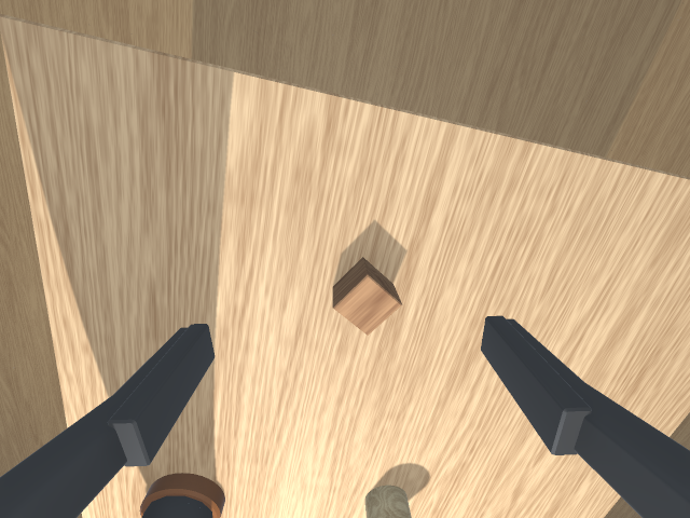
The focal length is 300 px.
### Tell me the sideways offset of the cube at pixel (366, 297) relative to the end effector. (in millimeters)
My estimate is 16 millimeters to the right.

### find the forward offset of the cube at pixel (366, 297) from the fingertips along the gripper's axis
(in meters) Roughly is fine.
The cube at pixel (366, 297) is 0.12 meters ahead.

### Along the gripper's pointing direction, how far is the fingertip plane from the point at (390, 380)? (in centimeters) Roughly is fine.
Looks like 16 centimeters.

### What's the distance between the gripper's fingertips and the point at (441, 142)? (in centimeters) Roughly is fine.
Approximately 19 centimeters.

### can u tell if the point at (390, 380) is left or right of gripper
Right, no doubt.

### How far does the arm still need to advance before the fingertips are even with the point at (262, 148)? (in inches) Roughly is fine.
About 6 inches.

